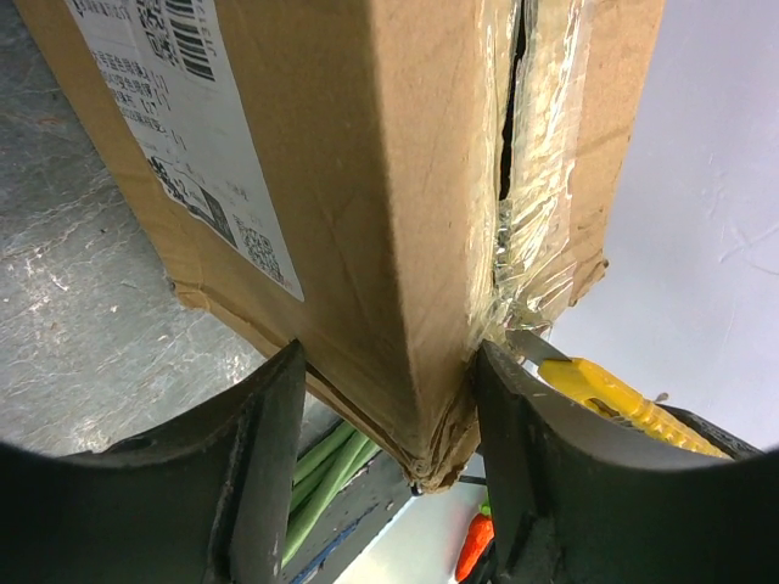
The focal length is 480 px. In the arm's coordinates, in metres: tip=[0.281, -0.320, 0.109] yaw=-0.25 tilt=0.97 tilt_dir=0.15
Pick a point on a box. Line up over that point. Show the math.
Box: pixel (298, 149)
Where the gripper would land: (197, 265)
Gap right in the picture: about -0.036 m (measured in the arm's xy plane; from this camera angle, the point appears right of the landing spot)
Gap up in the picture: about 0.073 m
Picture right, in the arm's axes = (cos(yaw), sin(yaw)) = (cos(-0.25), sin(-0.25)) = (0.969, -0.247)
Picture up, in the arm's axes = (-sin(yaw), cos(yaw)) = (0.247, 0.969)
Move = gap right * picture right + gap up * picture up = -0.036 * (0.969, -0.247) + 0.073 * (0.247, 0.969) = (-0.017, 0.080) m
Goal = tip + move = (0.281, -0.320) + (-0.017, 0.080) = (0.264, -0.240) m
Length of the move = sqrt((-0.017)^2 + 0.080^2) = 0.082 m
Lined up before the move (within 0.02 m)? 0.082 >= 0.02, so no
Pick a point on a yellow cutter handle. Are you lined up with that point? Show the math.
Yellow cutter handle: pixel (579, 380)
Where the gripper would land: (197, 265)
Gap right in the picture: about 0.032 m
Gap up in the picture: about -0.006 m
Picture right, in the arm's axes = (cos(yaw), sin(yaw)) = (cos(-0.25), sin(-0.25)) = (0.969, -0.247)
Picture up, in the arm's axes = (-sin(yaw), cos(yaw)) = (0.247, 0.969)
Move = gap right * picture right + gap up * picture up = 0.032 * (0.969, -0.247) + (-0.006) * (0.247, 0.969) = (0.030, -0.014) m
Goal = tip + move = (0.281, -0.320) + (0.030, -0.014) = (0.311, -0.334) m
Length of the move = sqrt(0.030^2 + (-0.014)^2) = 0.033 m
Lined up (within 0.02 m)? 0.033 >= 0.02, so no
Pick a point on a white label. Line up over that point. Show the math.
White label: pixel (158, 49)
Where the gripper would land: (197, 265)
Gap right in the picture: about -0.037 m
Gap up in the picture: about 0.088 m
Picture right, in the arm's axes = (cos(yaw), sin(yaw)) = (cos(-0.25), sin(-0.25)) = (0.969, -0.247)
Picture up, in the arm's axes = (-sin(yaw), cos(yaw)) = (0.247, 0.969)
Move = gap right * picture right + gap up * picture up = -0.037 * (0.969, -0.247) + 0.088 * (0.247, 0.969) = (-0.014, 0.094) m
Goal = tip + move = (0.281, -0.320) + (-0.014, 0.094) = (0.267, -0.226) m
Length of the move = sqrt((-0.014)^2 + 0.094^2) = 0.095 m
Lined up before the move (within 0.02 m)? 0.095 >= 0.02, so no
